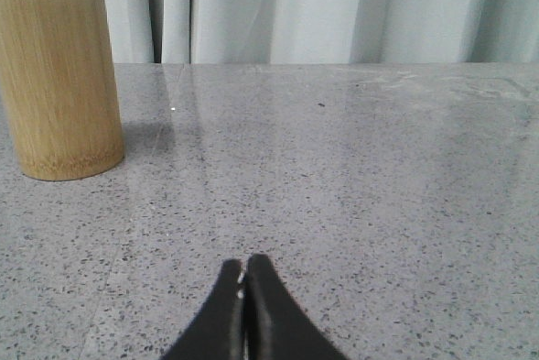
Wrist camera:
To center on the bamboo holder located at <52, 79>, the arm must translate left.
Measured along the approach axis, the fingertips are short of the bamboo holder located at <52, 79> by 19.8 cm.
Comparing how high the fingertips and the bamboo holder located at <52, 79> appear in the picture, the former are lower.
